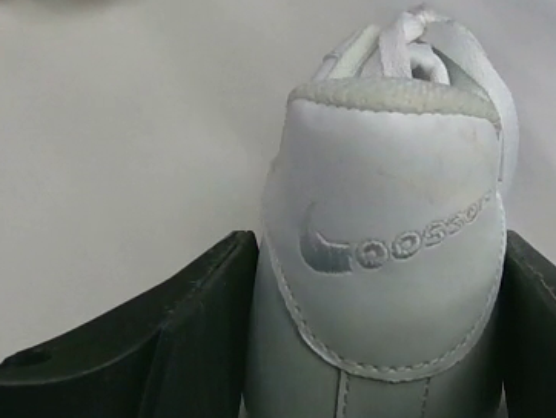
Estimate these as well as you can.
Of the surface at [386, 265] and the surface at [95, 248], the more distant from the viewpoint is the surface at [95, 248].
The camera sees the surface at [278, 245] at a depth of 121 mm.
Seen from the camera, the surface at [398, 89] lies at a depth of 112 mm.
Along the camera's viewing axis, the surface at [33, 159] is 349 mm out.
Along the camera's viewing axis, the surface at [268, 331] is 123 mm out.
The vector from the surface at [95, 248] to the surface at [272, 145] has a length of 119 mm.
